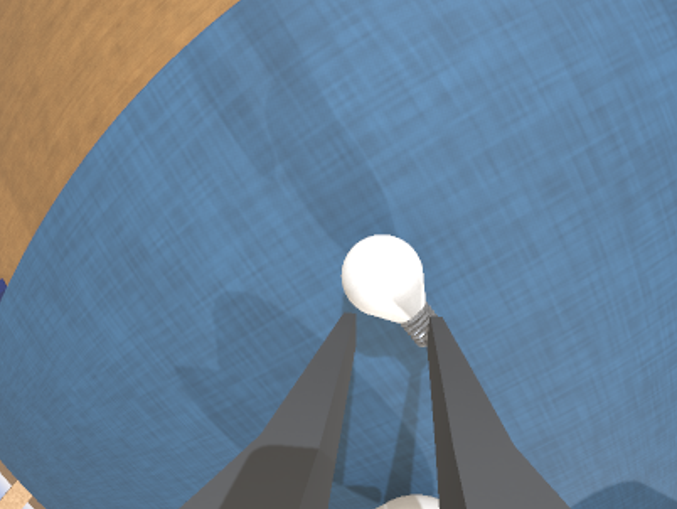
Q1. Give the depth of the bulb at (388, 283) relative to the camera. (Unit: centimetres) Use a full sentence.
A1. The bulb at (388, 283) appears at a camera distance of 10.4cm.

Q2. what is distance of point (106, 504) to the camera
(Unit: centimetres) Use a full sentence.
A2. Point (106, 504) lies at roughly 24.8cm from the camera.

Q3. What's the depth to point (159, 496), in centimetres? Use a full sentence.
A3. Measured from the camera, point (159, 496) is 21.4cm away.

